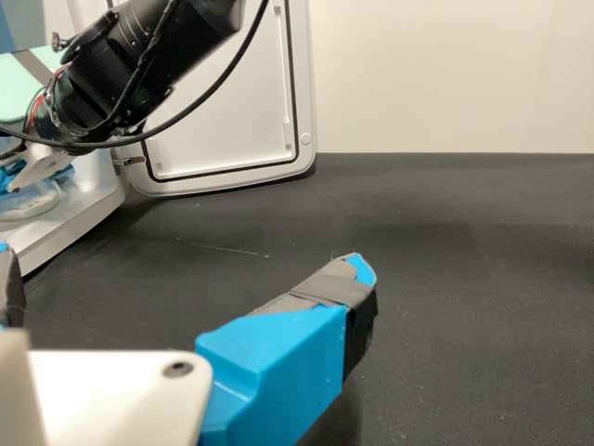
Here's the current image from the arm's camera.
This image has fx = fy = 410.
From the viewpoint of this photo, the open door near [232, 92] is 57 cm away.
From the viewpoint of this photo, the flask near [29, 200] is 54 cm away.
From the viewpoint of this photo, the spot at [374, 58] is 67 cm away.
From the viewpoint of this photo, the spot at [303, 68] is 57 cm away.
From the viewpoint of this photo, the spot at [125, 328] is 33 cm away.
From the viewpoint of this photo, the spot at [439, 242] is 42 cm away.
